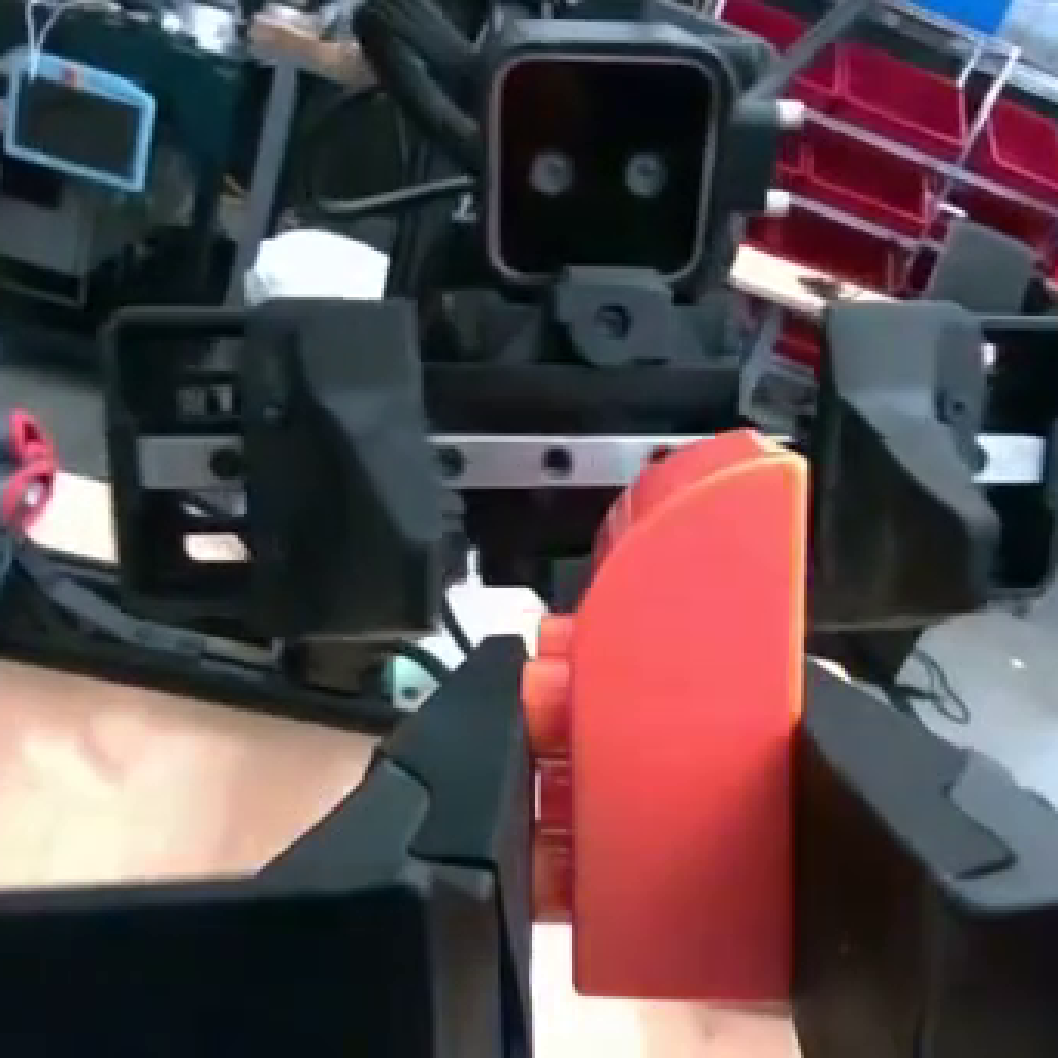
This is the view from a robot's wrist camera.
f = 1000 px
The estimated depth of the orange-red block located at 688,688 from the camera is 8.5 cm.
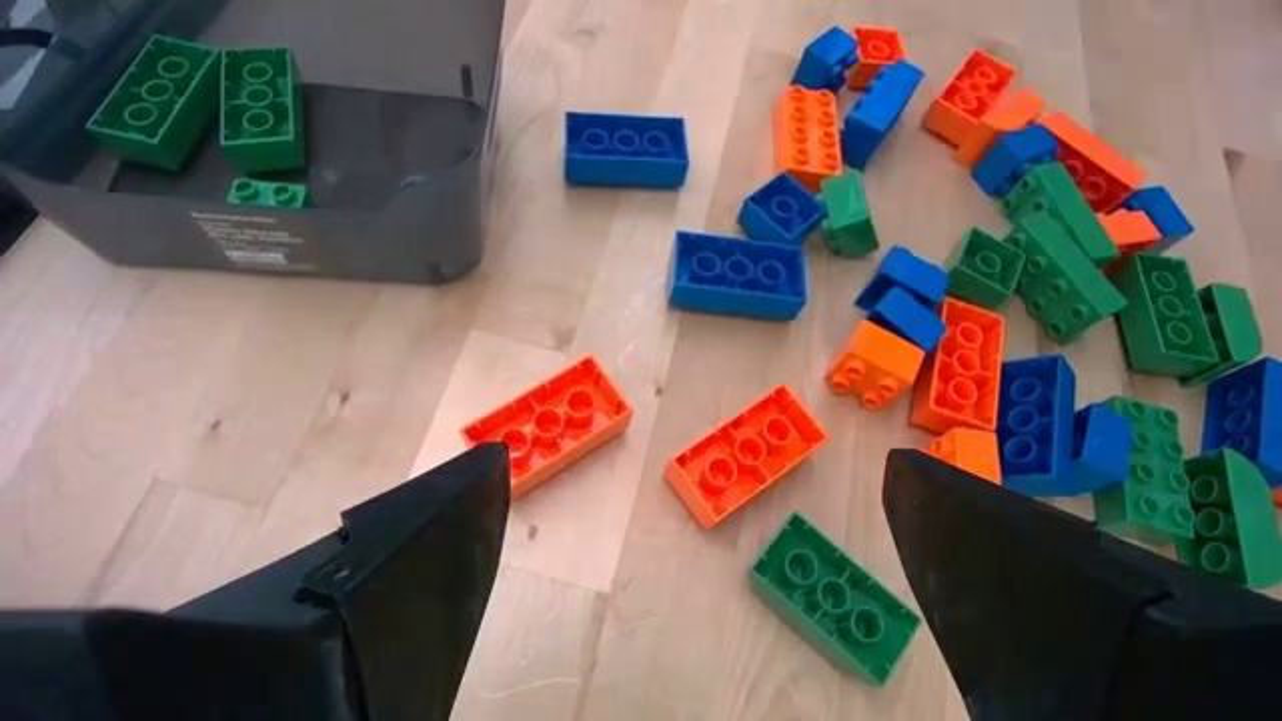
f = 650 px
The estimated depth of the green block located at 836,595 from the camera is 26.1 cm.
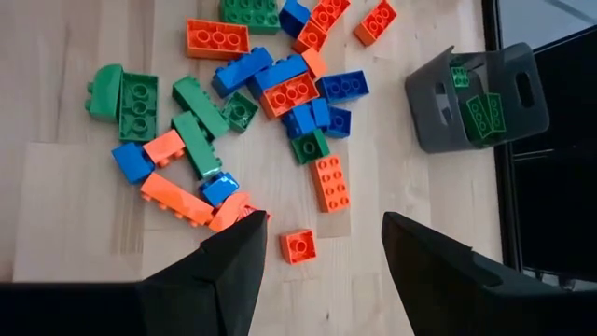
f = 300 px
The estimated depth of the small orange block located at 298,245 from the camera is 33.7 cm.
